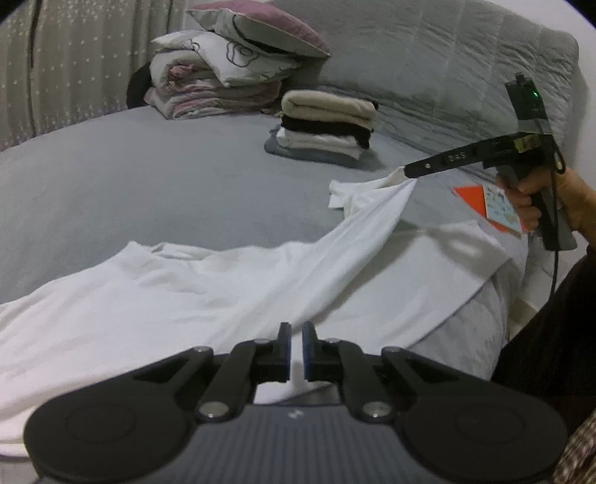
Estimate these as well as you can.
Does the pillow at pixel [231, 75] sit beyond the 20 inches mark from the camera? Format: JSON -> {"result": true}
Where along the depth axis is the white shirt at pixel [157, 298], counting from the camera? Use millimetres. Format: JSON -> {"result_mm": 204}
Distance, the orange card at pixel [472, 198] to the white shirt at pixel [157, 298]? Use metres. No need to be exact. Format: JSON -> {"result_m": 0.59}
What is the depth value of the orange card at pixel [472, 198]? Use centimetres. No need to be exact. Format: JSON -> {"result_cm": 49}
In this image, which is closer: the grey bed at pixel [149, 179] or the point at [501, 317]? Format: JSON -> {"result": "point at [501, 317]"}
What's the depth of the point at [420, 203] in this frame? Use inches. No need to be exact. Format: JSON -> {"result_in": 17}
